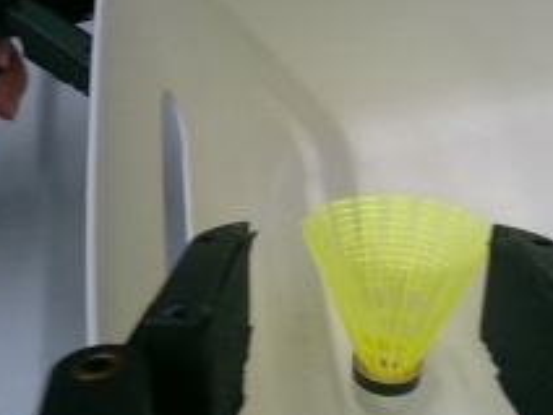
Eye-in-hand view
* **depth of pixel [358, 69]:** 10.0 inches.
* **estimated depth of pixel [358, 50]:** 9.6 inches.
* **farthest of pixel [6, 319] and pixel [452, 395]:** Pixel [6, 319].
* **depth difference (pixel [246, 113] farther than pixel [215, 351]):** 6.6 inches.
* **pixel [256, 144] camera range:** 10.1 inches.
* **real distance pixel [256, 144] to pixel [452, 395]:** 5.3 inches.
